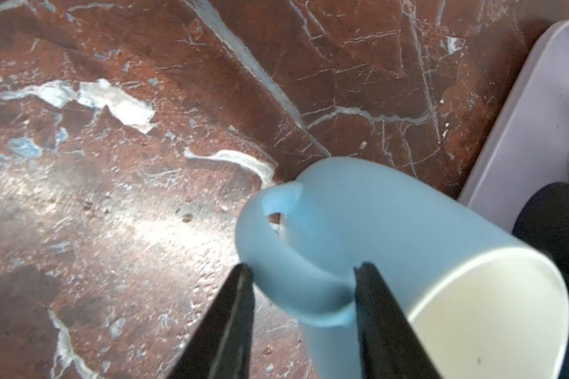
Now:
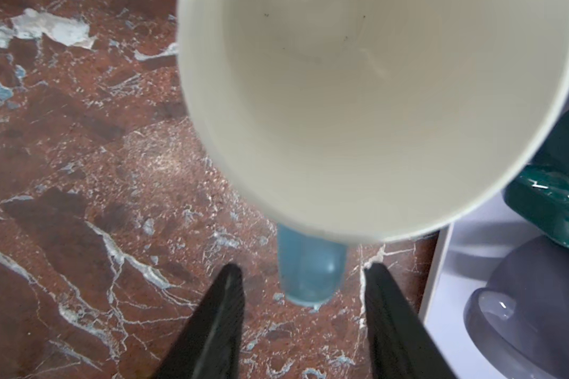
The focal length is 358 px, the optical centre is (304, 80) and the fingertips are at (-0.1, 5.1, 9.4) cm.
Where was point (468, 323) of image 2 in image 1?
out of view
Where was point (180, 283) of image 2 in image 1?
out of view
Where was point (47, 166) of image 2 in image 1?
[36, 240]
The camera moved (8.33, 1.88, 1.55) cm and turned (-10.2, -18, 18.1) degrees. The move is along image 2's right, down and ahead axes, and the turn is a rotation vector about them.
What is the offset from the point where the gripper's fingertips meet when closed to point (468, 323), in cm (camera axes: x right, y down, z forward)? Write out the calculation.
In image 1: out of view, so can't triangulate
Depth by eye ≈ 18.6 cm
Right of the camera ≈ 8.6 cm
Down from the camera ≈ 11.8 cm
From the fingertips = (right, down, depth) - fingertips = (8.6, 11.8, 18.6) - (-0.1, 5.1, 9.4) = (8.7, 6.7, 9.2) cm
Between the fingers? no
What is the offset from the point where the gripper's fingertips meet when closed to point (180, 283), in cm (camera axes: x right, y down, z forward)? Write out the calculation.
In image 1: out of view, so can't triangulate
Depth by eye ≈ 19.6 cm
Right of the camera ≈ -6.8 cm
Down from the camera ≈ 10.4 cm
From the fingertips = (right, down, depth) - fingertips = (-6.8, 10.4, 19.6) - (-0.1, 5.1, 9.4) = (-6.7, 5.3, 10.2) cm
Between the fingers? no
